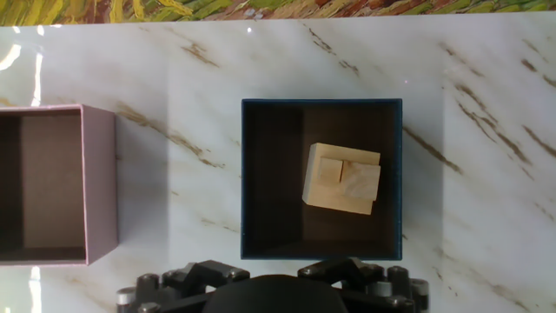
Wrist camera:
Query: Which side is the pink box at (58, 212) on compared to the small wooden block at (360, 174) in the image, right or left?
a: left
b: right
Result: a: left
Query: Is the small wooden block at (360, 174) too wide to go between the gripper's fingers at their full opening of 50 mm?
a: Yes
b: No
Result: b: No
